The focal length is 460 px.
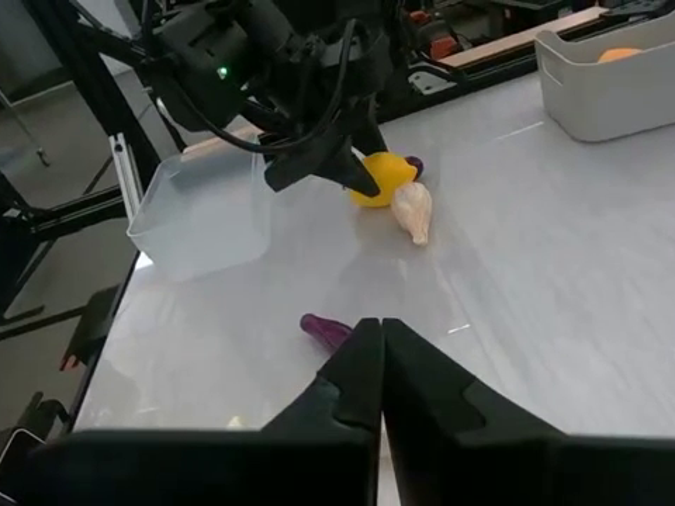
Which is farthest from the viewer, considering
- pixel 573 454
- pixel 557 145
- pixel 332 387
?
pixel 557 145

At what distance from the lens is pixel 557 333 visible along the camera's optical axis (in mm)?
287

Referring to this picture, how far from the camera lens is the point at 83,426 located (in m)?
0.340

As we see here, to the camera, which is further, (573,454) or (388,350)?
(388,350)

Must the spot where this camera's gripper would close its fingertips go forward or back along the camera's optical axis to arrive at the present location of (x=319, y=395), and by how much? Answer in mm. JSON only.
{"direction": "back", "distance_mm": 43}

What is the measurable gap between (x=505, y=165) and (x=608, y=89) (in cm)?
10.7

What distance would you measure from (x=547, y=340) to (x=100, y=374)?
1.149 feet

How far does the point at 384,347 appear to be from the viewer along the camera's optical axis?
8.6cm

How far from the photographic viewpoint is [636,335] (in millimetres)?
270

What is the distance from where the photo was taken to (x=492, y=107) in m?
0.563

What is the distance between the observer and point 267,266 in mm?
437

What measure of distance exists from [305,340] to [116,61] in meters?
0.448

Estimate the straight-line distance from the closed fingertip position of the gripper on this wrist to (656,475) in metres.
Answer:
0.076

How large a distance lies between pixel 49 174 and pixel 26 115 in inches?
64.81

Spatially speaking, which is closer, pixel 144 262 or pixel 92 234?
pixel 144 262

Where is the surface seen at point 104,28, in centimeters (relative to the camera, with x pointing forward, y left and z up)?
(53.0, 27.3, 26.3)

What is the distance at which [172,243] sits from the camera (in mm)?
431

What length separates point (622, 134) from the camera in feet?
1.400

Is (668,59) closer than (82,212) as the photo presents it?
Yes

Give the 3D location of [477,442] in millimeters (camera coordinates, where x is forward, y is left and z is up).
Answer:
(54, -17, -23)

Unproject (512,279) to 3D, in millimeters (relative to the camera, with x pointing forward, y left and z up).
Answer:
(334, -129, -19)

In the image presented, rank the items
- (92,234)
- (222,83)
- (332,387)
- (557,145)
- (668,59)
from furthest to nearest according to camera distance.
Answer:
(92,234) → (557,145) → (668,59) → (222,83) → (332,387)

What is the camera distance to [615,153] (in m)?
0.416

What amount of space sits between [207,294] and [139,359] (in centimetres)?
8.1

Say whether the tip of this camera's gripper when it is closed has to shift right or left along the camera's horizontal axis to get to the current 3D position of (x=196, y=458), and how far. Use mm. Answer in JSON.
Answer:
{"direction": "left", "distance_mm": 22}

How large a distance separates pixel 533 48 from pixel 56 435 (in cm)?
71.2

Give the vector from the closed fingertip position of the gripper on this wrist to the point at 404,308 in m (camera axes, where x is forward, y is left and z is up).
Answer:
(0.234, -0.039, -0.023)
